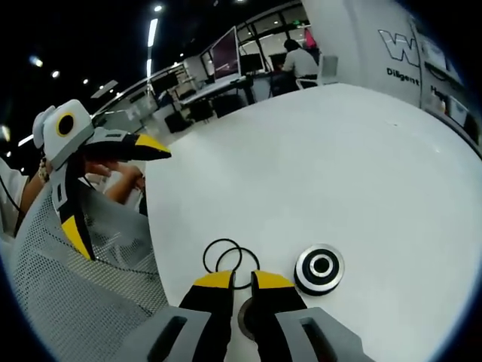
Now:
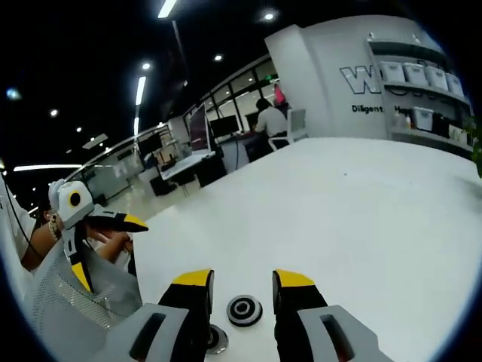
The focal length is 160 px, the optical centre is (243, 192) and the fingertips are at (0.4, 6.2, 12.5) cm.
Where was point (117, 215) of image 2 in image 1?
[126, 137]
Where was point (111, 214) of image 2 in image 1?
[117, 137]
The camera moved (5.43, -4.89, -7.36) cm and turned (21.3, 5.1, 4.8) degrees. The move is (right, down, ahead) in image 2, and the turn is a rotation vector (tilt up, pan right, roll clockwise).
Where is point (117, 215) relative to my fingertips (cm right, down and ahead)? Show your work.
Same point in image 1: (126, 137)
Lens distortion: too large to triangulate
Depth ≈ 21.5 cm
Right of the camera ≈ -22.1 cm
Down from the camera ≈ 4.1 cm
Offset = (right, down, depth) - fingertips = (-22.1, 4.1, 21.5) - (0.4, 6.2, 12.5) = (-22.5, -2.1, 9.0) cm
Is that point where the fingertips would close? no
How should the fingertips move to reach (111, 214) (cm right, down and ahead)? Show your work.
Same point in image 1: (117, 137)
Lens distortion: too large to triangulate
Depth ≈ 20.9 cm
Right of the camera ≈ -23.4 cm
Down from the camera ≈ 4.0 cm
Offset = (right, down, depth) - fingertips = (-23.4, 4.0, 20.9) - (0.4, 6.2, 12.5) = (-23.8, -2.2, 8.4) cm
Is that point where the fingertips would close? no
